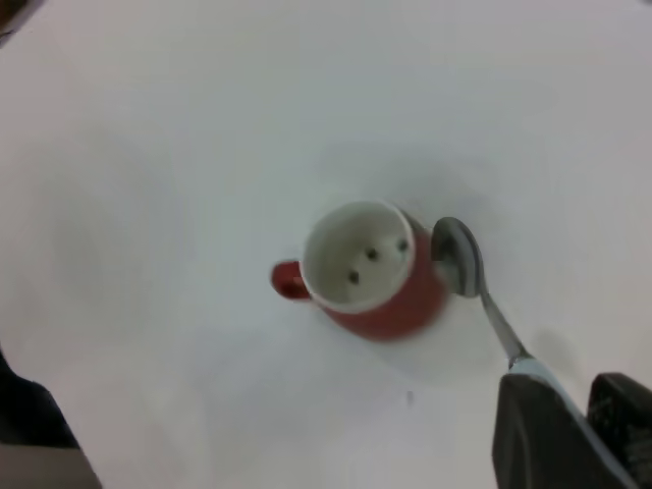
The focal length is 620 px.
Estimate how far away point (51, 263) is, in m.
0.620
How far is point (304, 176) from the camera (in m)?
0.527
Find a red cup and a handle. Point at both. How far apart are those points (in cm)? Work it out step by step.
Red cup: pixel (365, 269), depth ≈ 41.1 cm
Handle: pixel (288, 284), depth ≈ 43.0 cm
Offset across the image ≈ 5.3 cm
Depth offset = 43.0 − 41.1 = 1.9 cm
Distance = √(offset across the image² + depth offset²) = √(5.3² + 1.9²) = 5.6 cm
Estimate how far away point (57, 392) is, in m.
0.566
